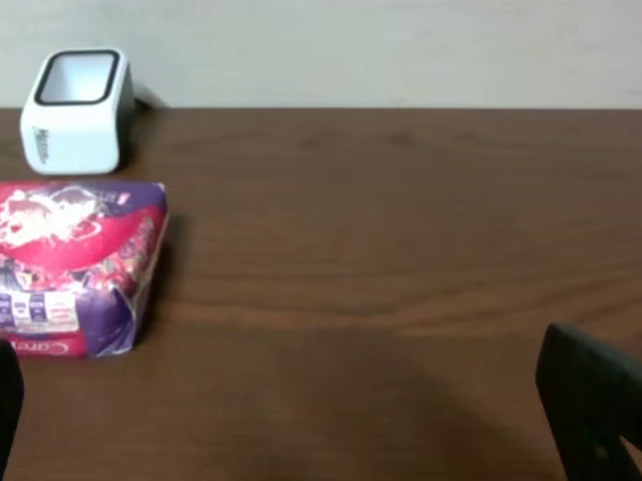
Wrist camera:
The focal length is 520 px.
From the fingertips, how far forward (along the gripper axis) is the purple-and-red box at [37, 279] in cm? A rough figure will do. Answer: 16 centimeters
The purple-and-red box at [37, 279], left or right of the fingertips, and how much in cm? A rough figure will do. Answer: left: 13 centimeters
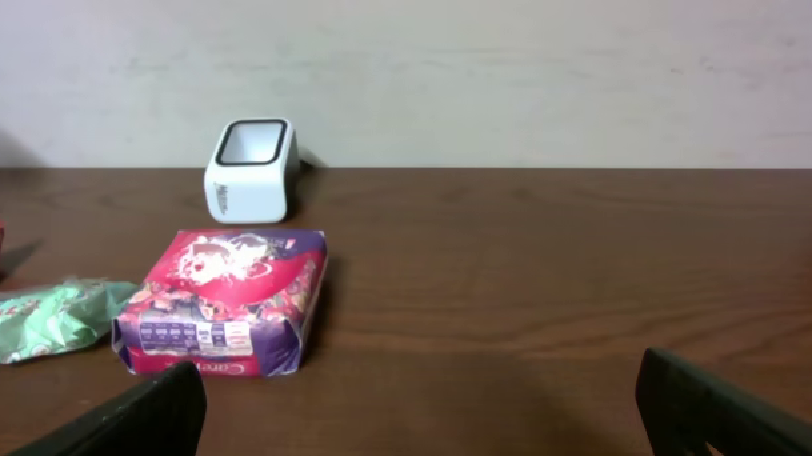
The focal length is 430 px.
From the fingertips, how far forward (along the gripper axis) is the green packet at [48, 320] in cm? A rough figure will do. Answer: 18 centimeters
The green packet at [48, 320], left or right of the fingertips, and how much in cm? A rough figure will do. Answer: left: 26 centimeters
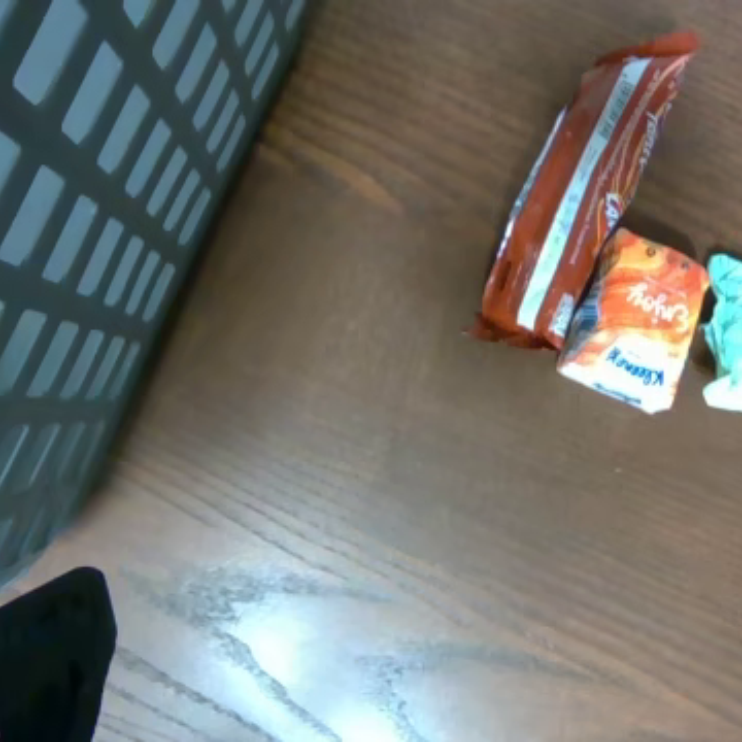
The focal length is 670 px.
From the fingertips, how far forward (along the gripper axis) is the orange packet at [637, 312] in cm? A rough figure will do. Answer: 22 centimeters
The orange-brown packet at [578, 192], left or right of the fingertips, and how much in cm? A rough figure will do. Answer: right: 7 centimeters
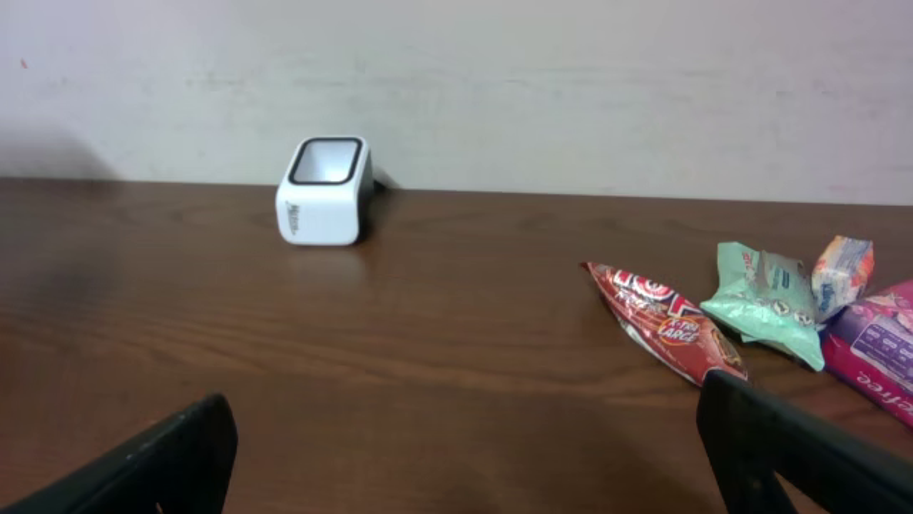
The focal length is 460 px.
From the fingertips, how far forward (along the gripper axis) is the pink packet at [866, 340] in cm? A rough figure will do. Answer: 18 centimeters
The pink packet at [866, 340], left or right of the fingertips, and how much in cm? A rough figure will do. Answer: right: 27 centimeters
